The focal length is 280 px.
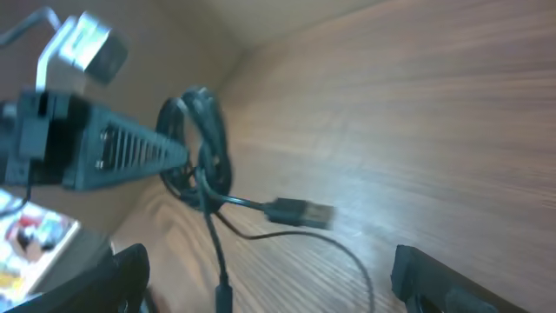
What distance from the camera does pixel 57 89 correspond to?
0.708 feet

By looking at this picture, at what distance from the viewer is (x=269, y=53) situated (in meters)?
0.847

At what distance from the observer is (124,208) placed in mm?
885

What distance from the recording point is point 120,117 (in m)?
0.213

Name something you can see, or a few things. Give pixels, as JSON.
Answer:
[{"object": "USB plug", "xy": [299, 211]}]

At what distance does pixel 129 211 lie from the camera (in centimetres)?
88.0

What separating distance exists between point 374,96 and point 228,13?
2.185ft

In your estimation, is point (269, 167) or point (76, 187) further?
point (269, 167)

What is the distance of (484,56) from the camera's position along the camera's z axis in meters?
0.346

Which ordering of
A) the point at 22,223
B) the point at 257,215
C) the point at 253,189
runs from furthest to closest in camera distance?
the point at 22,223 > the point at 253,189 > the point at 257,215

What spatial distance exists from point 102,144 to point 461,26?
470mm

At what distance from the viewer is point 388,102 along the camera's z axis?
409 millimetres

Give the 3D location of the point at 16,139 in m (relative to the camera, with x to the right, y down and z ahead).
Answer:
(-0.164, -0.010, 0.177)

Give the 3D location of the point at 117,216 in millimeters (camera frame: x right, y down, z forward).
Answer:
(-494, 191, 878)

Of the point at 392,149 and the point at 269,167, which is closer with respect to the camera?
the point at 392,149

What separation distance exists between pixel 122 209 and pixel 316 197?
2.411 feet

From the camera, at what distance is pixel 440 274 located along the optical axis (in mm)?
73

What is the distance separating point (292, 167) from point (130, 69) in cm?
66.6
